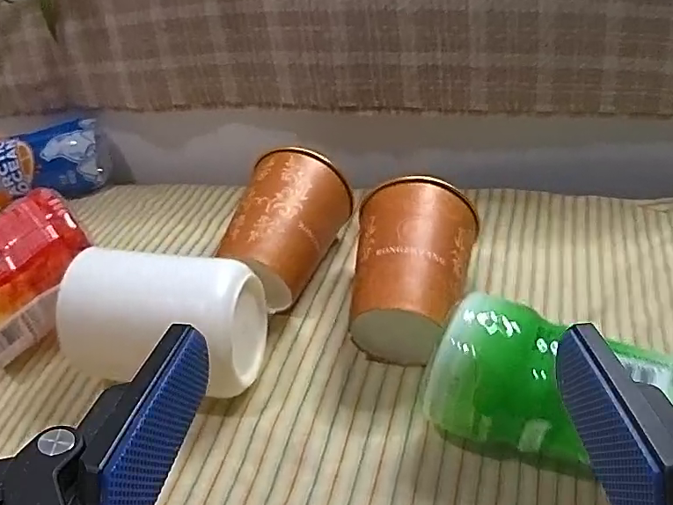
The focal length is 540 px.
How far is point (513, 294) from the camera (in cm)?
31.4
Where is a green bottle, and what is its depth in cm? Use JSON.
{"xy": [488, 393], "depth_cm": 20.2}
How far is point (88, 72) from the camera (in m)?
0.42
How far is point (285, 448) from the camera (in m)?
0.23
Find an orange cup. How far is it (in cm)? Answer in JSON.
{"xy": [420, 226], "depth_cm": 27.8}
